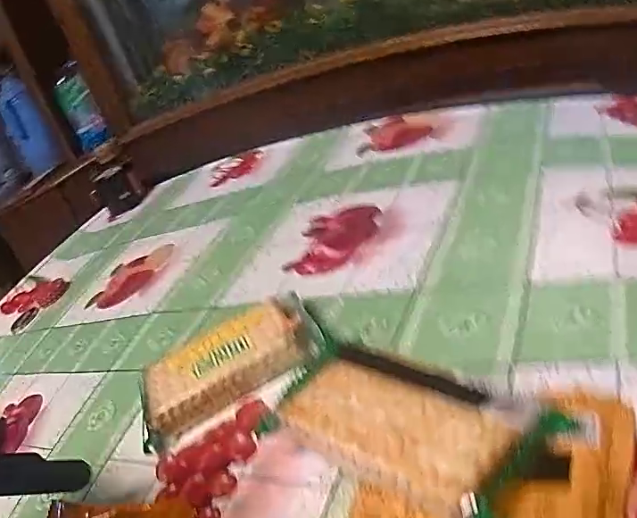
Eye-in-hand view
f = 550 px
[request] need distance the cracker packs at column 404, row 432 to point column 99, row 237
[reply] Just about 568 millimetres.
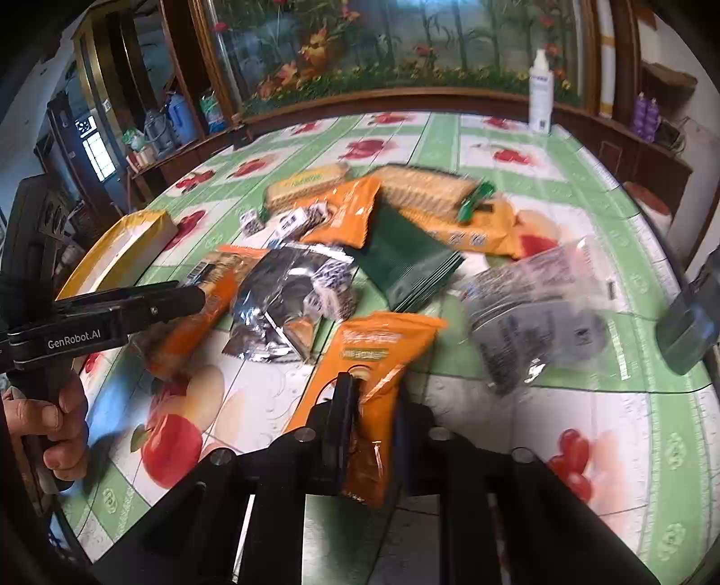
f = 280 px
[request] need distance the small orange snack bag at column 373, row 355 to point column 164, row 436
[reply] Just about 146 millimetres.
